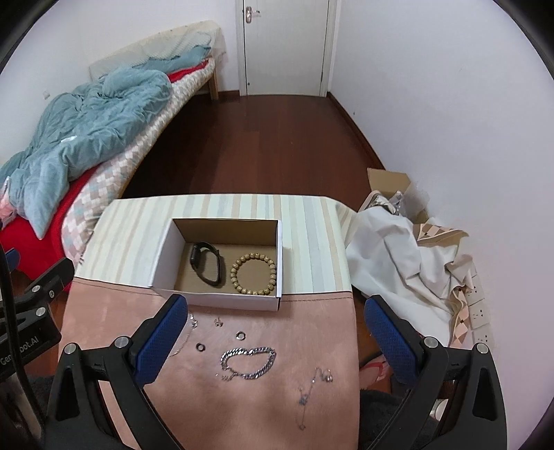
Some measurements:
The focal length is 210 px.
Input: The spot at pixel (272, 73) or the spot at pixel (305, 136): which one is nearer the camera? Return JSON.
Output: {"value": "spot at pixel (305, 136)"}
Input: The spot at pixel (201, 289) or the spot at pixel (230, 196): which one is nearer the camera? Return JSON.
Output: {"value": "spot at pixel (201, 289)"}
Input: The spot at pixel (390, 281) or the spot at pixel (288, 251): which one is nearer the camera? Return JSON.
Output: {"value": "spot at pixel (288, 251)"}
